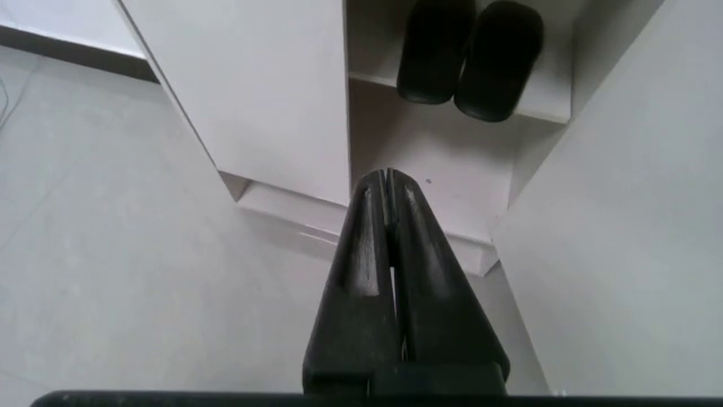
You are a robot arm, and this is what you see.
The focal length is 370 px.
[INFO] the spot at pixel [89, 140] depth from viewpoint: 1023 millimetres.
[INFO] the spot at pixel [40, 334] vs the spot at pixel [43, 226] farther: The spot at pixel [43, 226].
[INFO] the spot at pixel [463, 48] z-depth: 502 millimetres.
